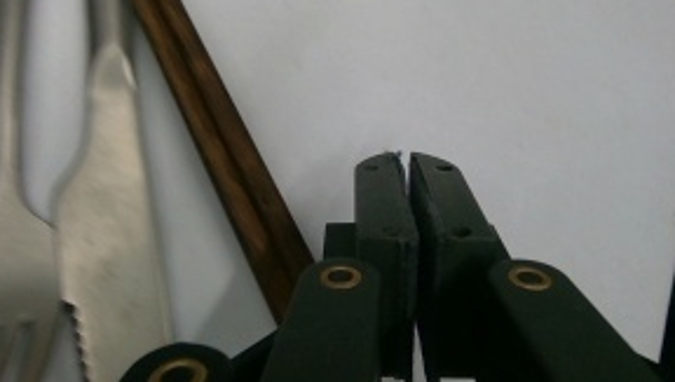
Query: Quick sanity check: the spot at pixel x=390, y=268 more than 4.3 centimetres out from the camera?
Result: Yes
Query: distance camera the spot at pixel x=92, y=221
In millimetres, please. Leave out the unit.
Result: 119
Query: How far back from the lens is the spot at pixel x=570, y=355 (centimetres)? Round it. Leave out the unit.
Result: 5
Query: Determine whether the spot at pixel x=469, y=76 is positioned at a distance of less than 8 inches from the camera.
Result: Yes
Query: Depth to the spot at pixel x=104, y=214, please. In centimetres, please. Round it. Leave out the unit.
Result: 12
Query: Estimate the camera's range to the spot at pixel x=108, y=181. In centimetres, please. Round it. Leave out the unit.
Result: 12
